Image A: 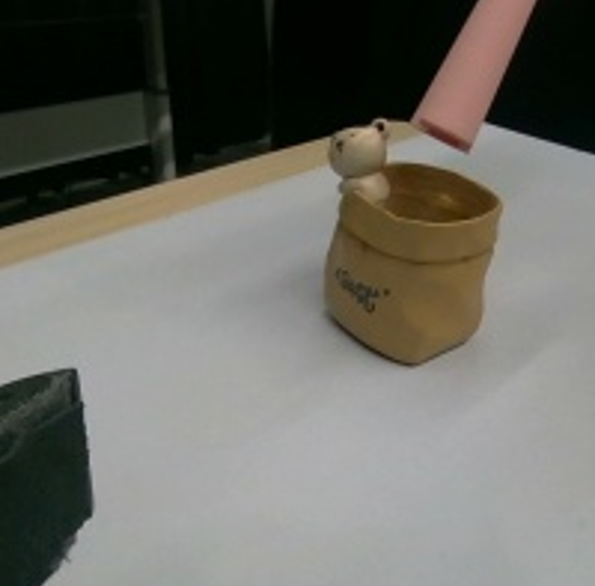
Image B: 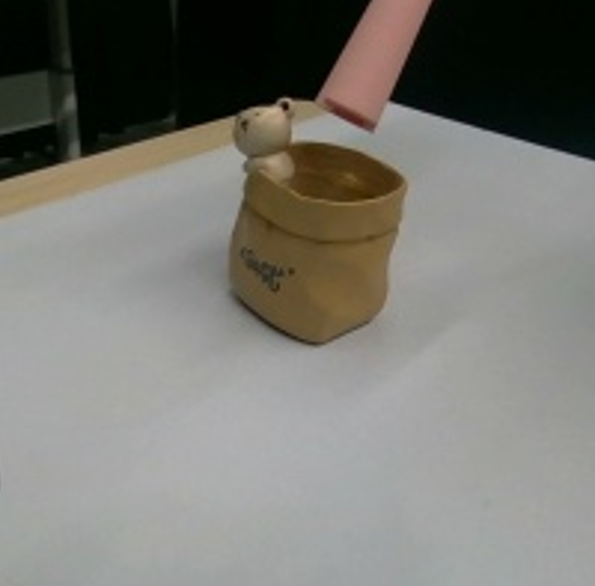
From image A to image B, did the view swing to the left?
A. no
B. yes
A
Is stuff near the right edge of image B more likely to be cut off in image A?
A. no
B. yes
B
